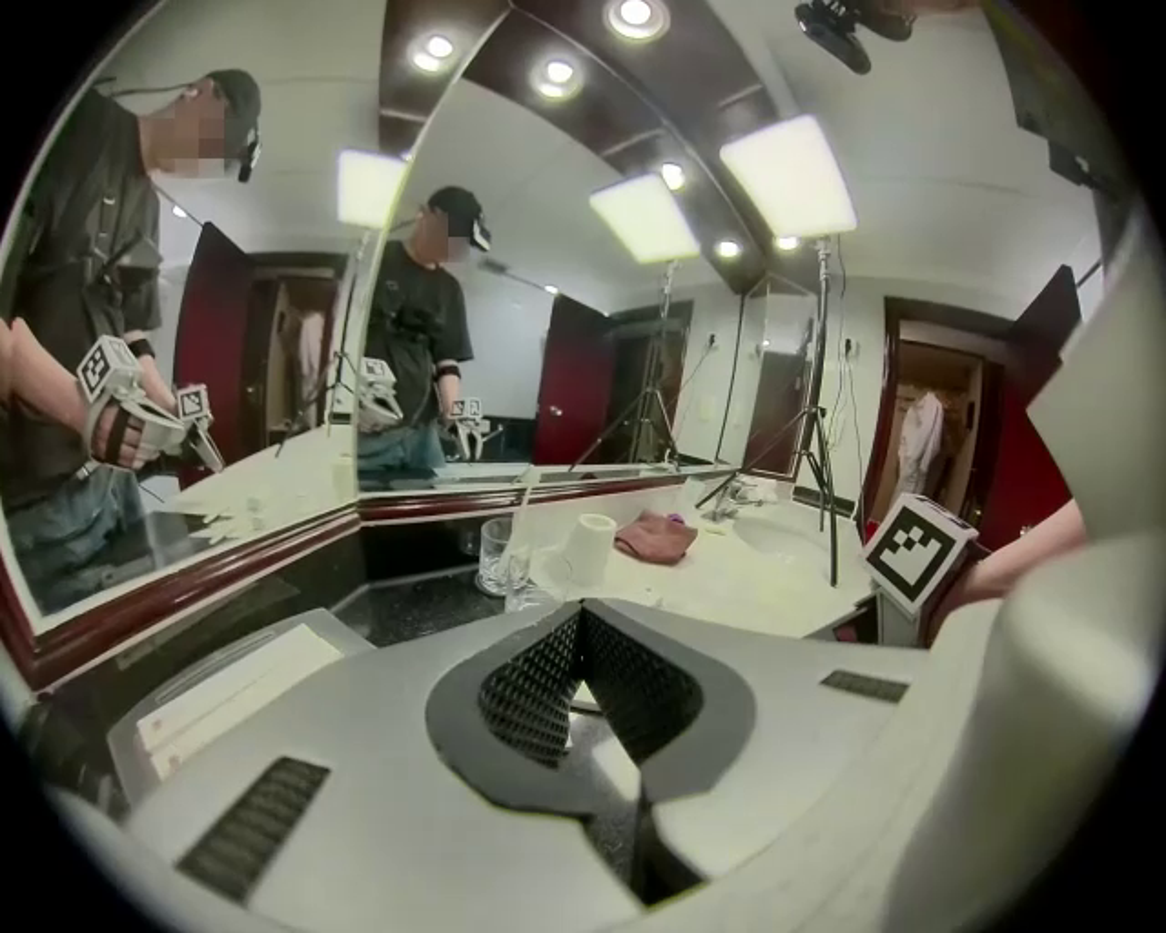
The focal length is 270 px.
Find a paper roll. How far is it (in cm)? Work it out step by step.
Pixel: (593, 536)
Opposite edges: (567, 543), (609, 556)
Size in pixels = √((609 − 567)² + (556 − 543)²) = 44 px
Actual size ≈ 7.4 cm
Depth = focal length × actual size / size in pixels = 270 × 7.4 / 44 = 45.4 cm
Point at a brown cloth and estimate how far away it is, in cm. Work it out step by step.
Pixel: (653, 540)
Opposite edges: (627, 526), (685, 552)
Size in pixels = √((685 − 627)² + (552 − 526)²) = 64 px
Actual size ≈ 14.2 cm
Depth = focal length × actual size / size in pixels = 270 × 14.2 / 64 = 59.9 cm
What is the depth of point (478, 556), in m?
0.43
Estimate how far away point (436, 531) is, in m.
0.37
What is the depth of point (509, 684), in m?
0.06
